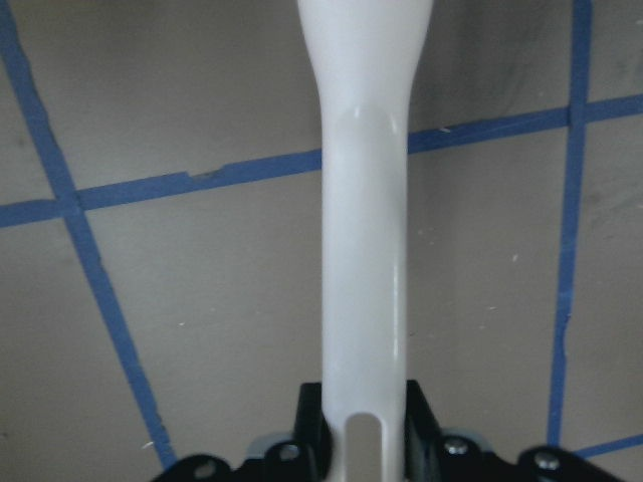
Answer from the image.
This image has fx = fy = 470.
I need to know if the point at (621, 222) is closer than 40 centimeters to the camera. Yes.
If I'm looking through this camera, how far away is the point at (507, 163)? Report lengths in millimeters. Approx. 232 millimeters.
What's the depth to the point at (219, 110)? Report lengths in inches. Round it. Approx. 8 inches.
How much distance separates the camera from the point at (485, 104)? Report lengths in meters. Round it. Approx. 0.22 meters.
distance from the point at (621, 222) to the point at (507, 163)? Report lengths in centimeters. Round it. Approx. 8 centimeters.
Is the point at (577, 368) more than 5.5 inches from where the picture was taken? Yes.
